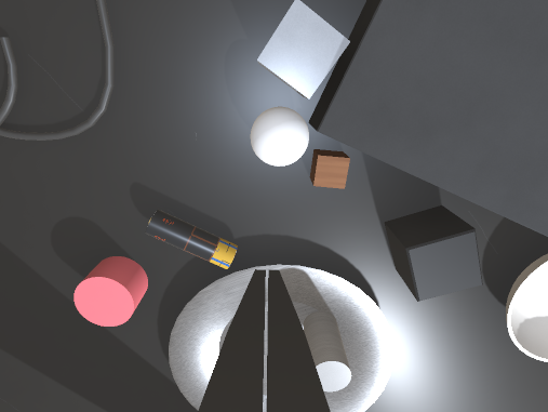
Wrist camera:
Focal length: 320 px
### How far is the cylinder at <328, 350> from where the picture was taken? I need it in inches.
9.6 inches

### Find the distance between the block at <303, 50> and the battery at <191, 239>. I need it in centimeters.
15.3 centimeters

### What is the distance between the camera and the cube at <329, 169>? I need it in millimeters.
221 millimeters

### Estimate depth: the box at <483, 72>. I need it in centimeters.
17.8 centimeters

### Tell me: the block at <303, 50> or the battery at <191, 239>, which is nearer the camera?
the block

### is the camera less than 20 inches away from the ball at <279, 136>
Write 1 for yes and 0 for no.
1

